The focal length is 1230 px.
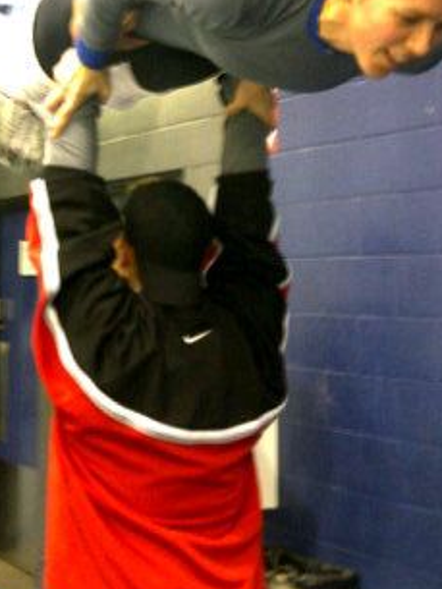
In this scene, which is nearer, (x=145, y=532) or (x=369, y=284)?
(x=145, y=532)

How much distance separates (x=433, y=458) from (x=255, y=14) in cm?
185

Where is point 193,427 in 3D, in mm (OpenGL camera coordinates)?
(-41, -200, -1862)

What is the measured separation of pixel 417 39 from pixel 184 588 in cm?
88

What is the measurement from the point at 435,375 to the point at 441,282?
244 mm

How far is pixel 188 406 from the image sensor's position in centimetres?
186

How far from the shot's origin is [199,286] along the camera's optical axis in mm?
1962

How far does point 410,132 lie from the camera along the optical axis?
331cm

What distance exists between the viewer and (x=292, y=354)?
12.4 ft

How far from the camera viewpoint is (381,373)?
3442mm

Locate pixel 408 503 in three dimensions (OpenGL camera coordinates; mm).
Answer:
(502, -559, -3356)

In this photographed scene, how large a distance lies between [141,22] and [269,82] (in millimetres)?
217

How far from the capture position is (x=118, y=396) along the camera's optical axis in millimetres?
1817

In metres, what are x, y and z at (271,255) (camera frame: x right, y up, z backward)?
(0.08, 0.06, -2.04)

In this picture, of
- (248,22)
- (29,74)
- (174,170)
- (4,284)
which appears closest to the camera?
(248,22)

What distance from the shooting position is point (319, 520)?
3.70 metres

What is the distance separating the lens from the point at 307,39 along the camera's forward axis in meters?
1.72

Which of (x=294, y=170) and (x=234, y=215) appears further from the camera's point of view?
(x=294, y=170)

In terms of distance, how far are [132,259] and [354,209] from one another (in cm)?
161

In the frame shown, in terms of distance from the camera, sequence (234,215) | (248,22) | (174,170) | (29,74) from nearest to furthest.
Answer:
(248,22) < (234,215) < (29,74) < (174,170)

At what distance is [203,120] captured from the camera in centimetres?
437

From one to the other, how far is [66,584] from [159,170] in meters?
2.89

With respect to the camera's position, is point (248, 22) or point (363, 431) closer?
point (248, 22)
